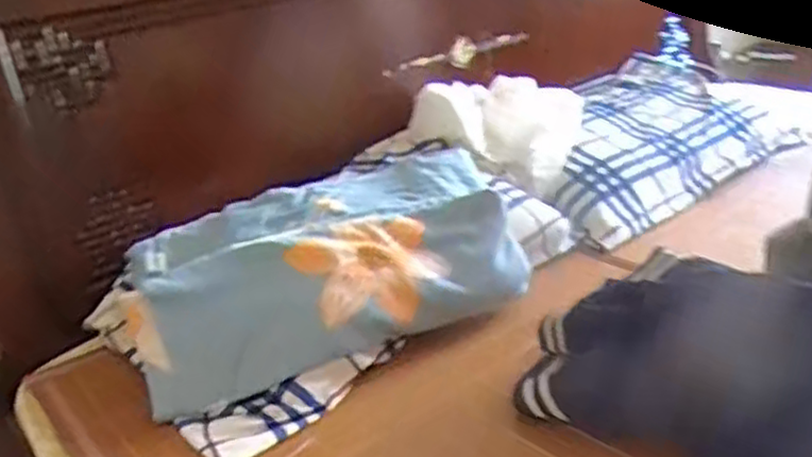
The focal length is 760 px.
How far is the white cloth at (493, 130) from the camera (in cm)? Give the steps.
Endpoints: (423, 86), (570, 151)
Actual size ≈ 26.8 cm
Size in pixels = √((570 − 423)² + (151 − 86)²) = 161 px
Depth = focal length × actual size ÷ size in pixels = 760 × 26.8 ÷ 161 = 126.5 cm
